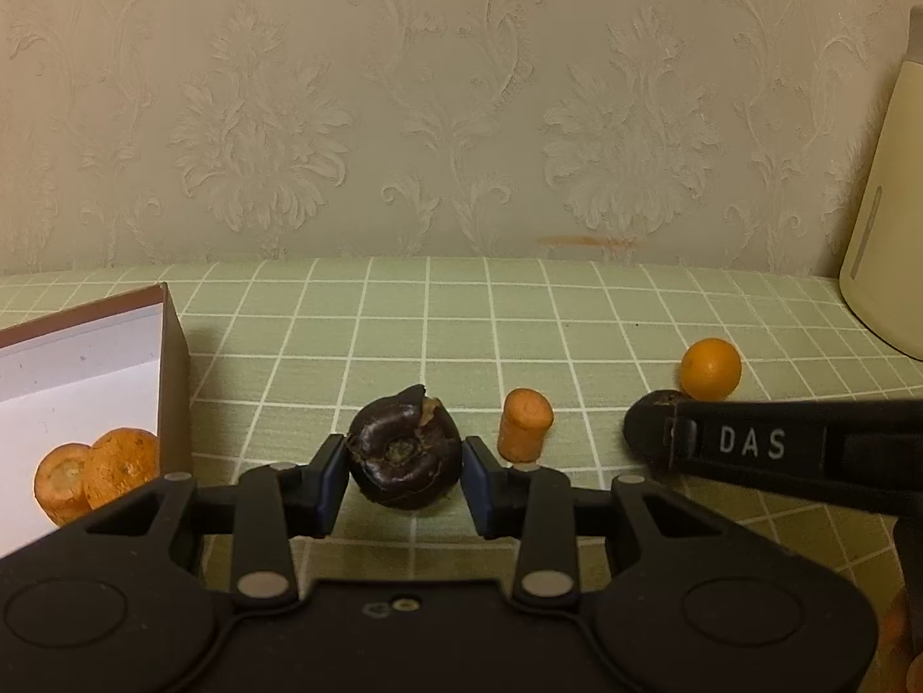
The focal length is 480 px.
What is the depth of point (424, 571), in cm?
14.9
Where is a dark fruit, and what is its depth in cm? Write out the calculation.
Position in the image: (402, 441)
Endpoints: (378, 398), (430, 503)
Apparent size = sqrt((430 - 378)^2 + (503 - 398)^2) = 117 px
Physical size: about 3.6 cm
Depth = focal length * physical size / apparent size = 480 * 3.6 / 117 = 14.8 cm
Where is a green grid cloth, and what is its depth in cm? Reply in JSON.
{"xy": [294, 344], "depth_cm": 24.9}
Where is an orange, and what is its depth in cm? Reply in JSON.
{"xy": [711, 364], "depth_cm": 19.1}
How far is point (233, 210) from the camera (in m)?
0.330
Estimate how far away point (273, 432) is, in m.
0.201
